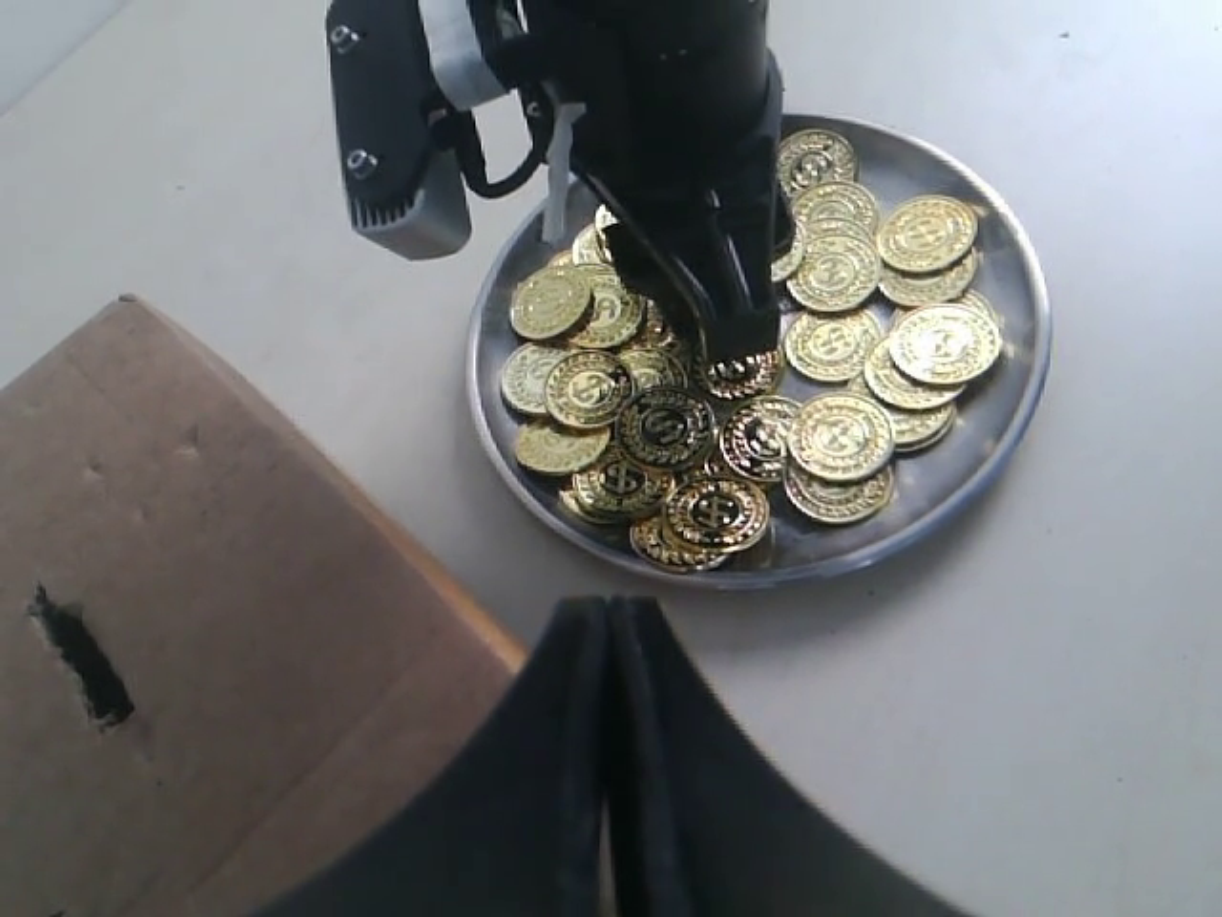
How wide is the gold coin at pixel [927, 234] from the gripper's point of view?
~33 mm
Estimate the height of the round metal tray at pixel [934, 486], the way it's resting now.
~16 mm
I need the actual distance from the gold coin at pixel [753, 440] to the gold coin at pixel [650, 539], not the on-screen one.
~51 mm
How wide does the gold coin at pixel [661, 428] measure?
~34 mm
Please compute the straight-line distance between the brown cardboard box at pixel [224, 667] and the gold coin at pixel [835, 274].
~243 mm
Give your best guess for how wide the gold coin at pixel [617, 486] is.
~29 mm
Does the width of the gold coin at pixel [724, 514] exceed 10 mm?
yes
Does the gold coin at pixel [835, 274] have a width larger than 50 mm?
no
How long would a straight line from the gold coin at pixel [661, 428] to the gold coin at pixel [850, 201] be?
~119 mm
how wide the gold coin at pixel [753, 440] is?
~22 mm
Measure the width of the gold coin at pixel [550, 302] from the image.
~32 mm
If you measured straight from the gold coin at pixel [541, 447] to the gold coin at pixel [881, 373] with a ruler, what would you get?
~119 mm
